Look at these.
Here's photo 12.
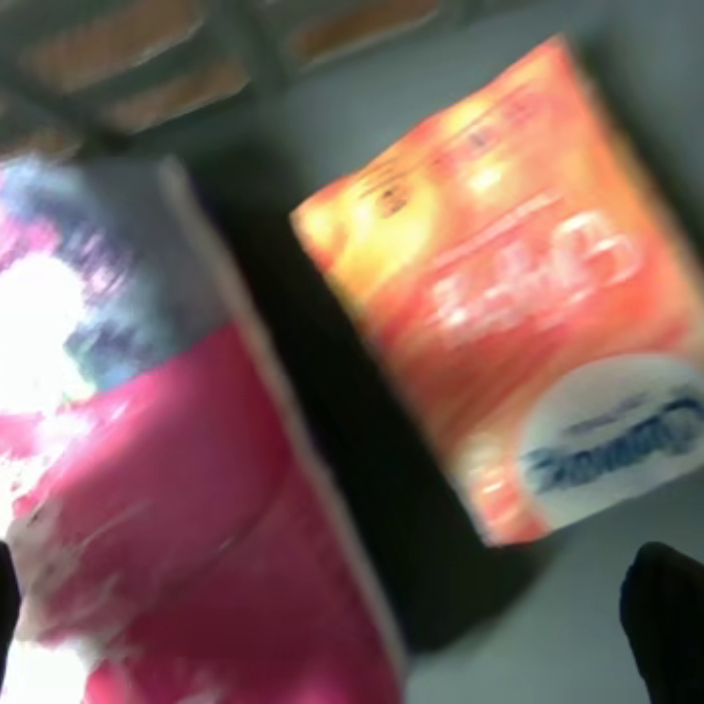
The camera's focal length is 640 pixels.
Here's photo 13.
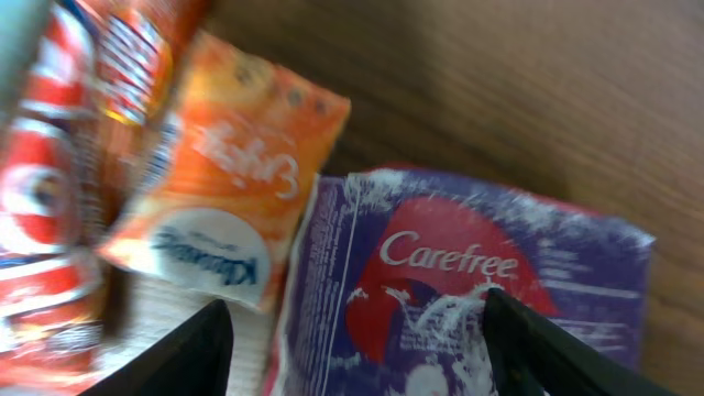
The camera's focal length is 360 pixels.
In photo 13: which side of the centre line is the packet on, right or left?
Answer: Left.
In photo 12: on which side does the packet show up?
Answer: Right.
